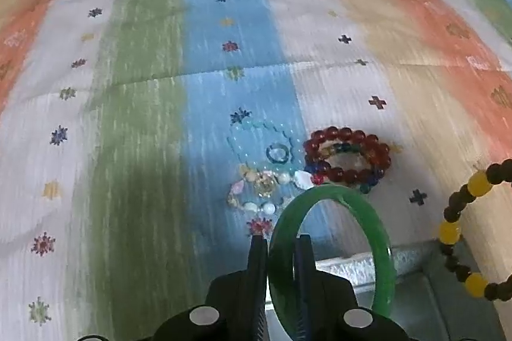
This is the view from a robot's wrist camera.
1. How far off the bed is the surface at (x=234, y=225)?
~0.0 cm
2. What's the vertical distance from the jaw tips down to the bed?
~13.8 cm
